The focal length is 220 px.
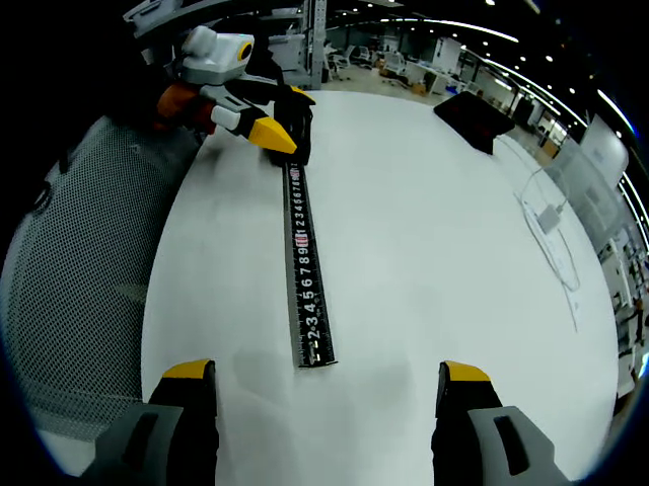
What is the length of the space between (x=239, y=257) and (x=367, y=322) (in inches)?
4.74

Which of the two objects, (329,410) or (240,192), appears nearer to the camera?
(329,410)

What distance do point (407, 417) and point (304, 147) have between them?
29.2 cm

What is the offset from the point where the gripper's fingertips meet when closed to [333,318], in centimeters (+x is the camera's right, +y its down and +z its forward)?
(0.1, -1.6, 3.2)

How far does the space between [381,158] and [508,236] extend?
0.717 ft

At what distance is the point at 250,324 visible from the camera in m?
0.150

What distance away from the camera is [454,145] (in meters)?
0.343

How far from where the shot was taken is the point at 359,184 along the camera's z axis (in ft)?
0.779

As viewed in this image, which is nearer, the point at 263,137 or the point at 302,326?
the point at 302,326

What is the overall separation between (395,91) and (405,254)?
354.5 centimetres

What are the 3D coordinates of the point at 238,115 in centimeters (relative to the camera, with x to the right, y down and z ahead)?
(-7.9, -12.8, 15.2)

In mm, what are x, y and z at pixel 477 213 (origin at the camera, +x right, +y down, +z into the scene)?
(207, -61, 238)

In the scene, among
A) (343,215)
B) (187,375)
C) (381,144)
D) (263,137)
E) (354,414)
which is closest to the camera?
(187,375)

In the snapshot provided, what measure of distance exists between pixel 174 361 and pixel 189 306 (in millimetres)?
50

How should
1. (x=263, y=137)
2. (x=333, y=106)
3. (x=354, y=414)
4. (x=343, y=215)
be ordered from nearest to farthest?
(x=354, y=414)
(x=263, y=137)
(x=343, y=215)
(x=333, y=106)

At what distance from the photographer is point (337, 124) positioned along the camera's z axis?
0.323 meters

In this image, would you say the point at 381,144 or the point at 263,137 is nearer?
the point at 263,137

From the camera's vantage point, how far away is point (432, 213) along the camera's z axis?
0.741 ft

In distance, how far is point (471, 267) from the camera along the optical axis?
0.192 meters

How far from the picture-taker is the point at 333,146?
28.0cm

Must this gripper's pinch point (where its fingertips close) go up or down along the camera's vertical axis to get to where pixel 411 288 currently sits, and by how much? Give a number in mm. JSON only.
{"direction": "up", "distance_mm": 35}

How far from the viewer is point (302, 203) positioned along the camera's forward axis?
20.3 cm

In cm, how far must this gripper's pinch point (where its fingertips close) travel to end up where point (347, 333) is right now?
3.0

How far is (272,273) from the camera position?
0.173m

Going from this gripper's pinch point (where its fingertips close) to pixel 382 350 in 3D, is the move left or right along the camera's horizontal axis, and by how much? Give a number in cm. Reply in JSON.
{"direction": "right", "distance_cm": 3.8}

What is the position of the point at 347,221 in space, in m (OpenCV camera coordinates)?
(0.020, -0.036, 0.208)

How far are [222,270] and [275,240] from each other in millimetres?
55
